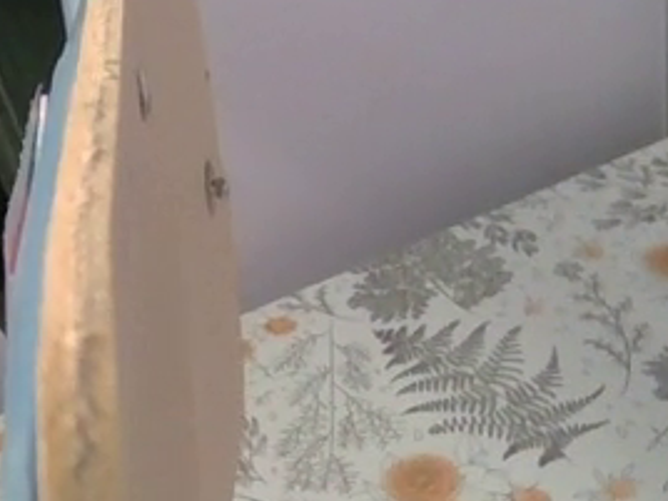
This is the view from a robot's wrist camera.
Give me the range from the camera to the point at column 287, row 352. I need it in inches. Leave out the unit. 28.5
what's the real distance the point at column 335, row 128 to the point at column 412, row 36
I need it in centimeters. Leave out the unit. 8.0
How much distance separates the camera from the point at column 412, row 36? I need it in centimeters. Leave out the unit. 77.4
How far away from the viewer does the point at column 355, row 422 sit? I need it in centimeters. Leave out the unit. 66.2
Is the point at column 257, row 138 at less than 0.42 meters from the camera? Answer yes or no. No
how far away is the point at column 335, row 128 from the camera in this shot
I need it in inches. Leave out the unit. 30.7
